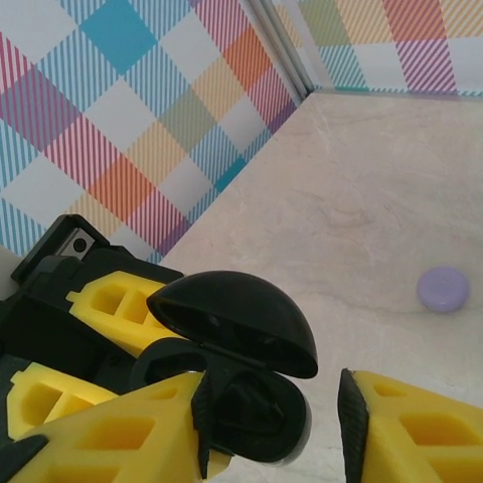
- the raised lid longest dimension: 1.6in
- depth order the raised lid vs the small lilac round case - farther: The small lilac round case
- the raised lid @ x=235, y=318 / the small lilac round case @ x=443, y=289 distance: 14.3in
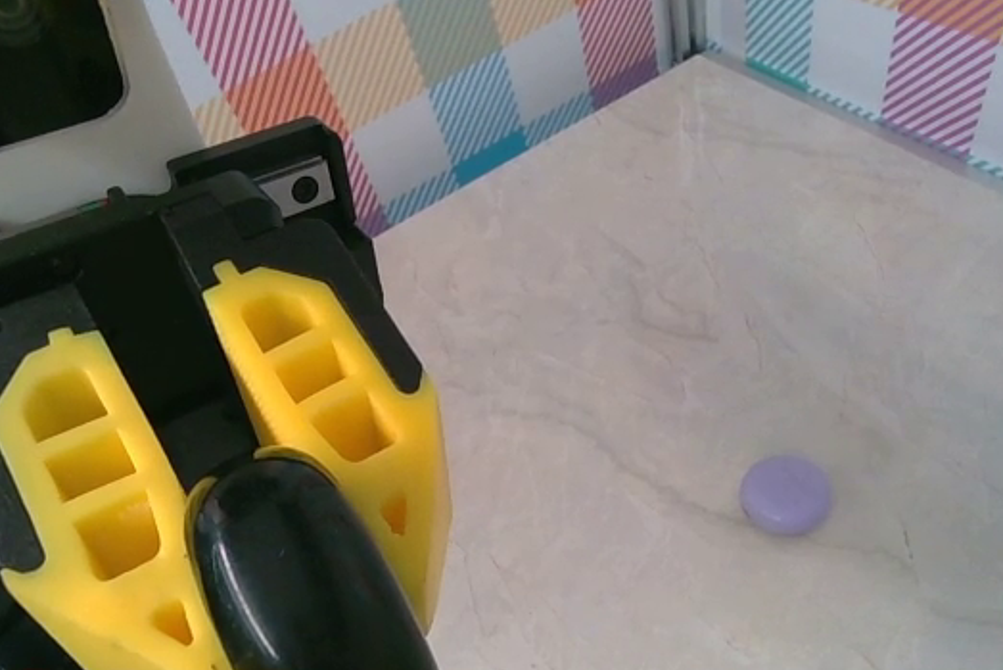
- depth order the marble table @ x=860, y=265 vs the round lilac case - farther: The marble table
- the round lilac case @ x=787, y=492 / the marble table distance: 8.3in
